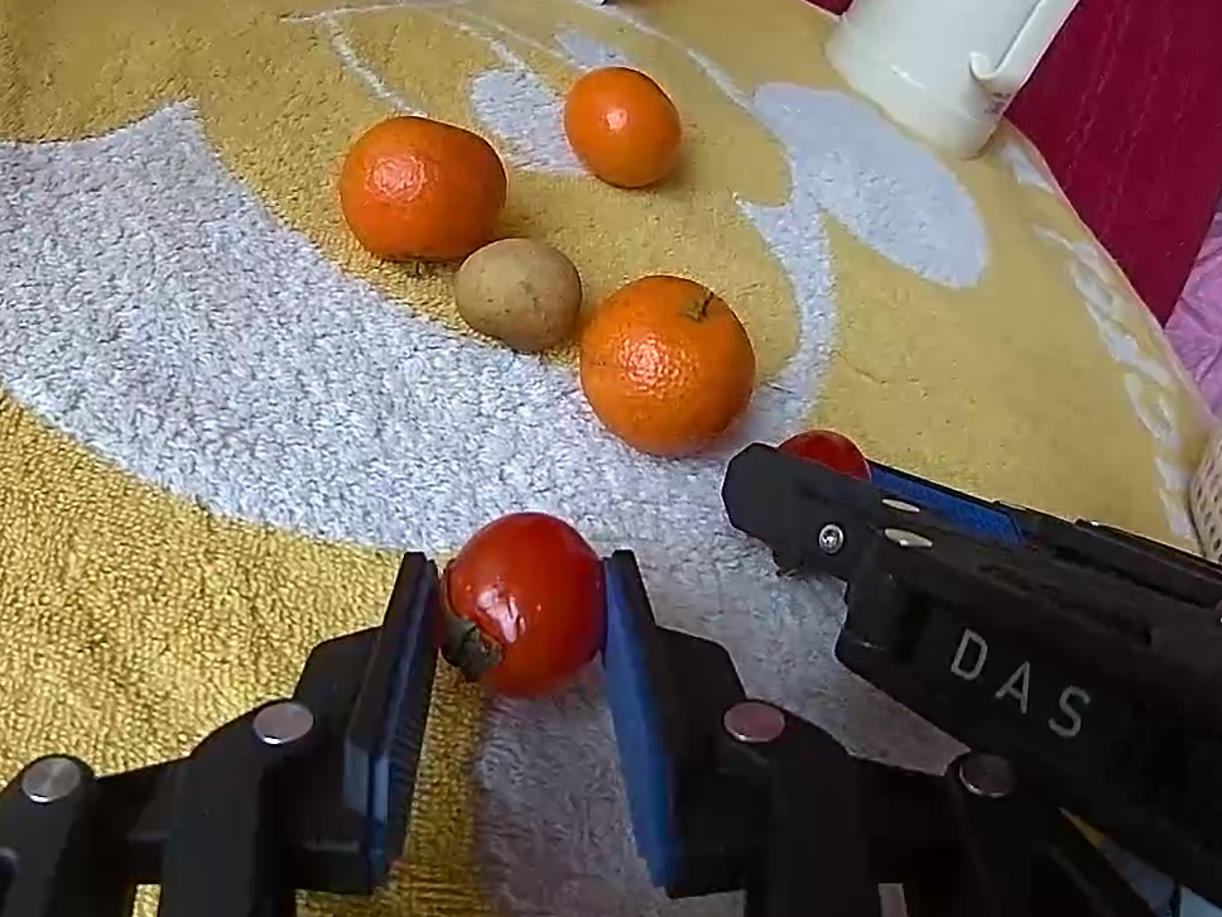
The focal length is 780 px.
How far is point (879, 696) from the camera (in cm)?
14.9
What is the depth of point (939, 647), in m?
0.076
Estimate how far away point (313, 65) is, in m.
0.239
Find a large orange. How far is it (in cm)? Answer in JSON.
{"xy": [668, 366], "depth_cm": 15.7}
